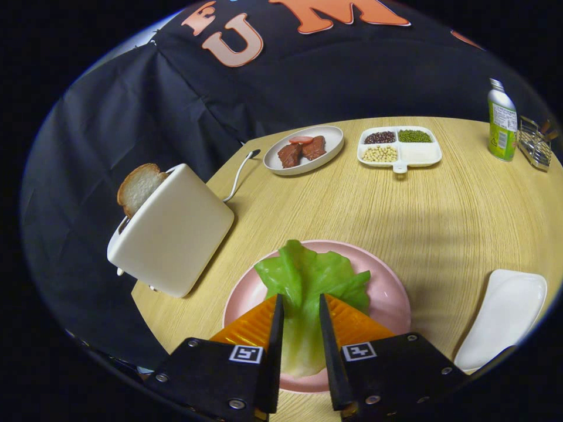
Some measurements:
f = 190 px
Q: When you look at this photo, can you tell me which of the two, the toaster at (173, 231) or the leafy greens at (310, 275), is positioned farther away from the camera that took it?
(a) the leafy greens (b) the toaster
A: (b)
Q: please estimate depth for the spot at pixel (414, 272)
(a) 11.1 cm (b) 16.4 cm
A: (b)
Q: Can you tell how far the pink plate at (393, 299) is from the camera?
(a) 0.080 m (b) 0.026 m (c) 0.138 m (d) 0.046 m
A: (c)
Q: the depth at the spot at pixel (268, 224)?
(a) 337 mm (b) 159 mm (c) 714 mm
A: (a)
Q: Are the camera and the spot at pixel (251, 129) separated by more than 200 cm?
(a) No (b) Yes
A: (a)
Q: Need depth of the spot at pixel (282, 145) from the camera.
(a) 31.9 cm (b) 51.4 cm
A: (b)
